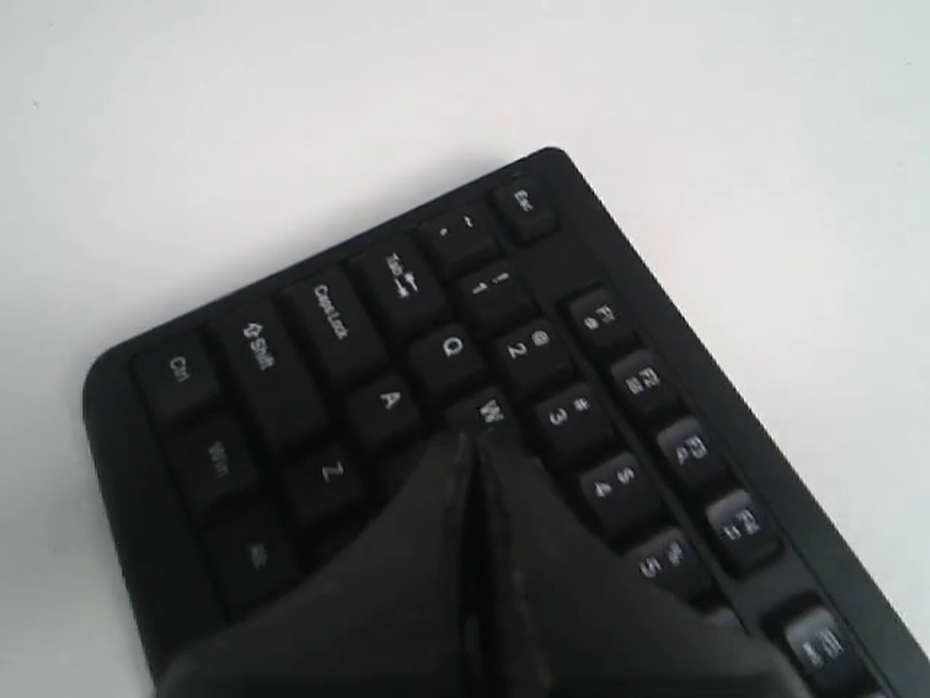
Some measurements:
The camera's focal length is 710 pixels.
left or right for the keyboard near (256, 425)
left
Question for the scene: gripper goes 0.019 m ahead in its facing direction — is the keyboard still beyond it?
yes
